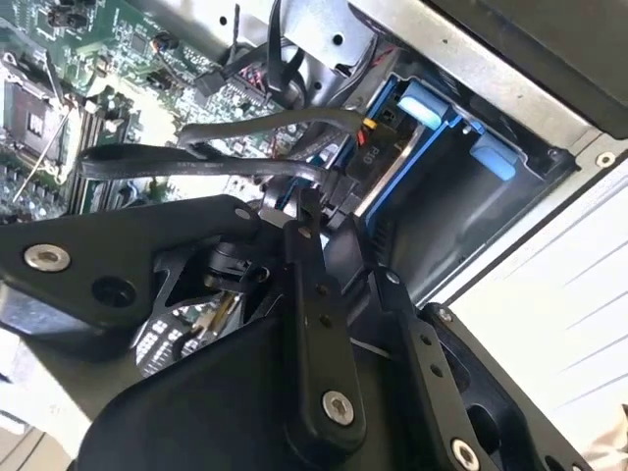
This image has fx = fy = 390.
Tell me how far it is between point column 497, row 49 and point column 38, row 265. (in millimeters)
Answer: 123 mm
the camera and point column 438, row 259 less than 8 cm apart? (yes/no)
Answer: No
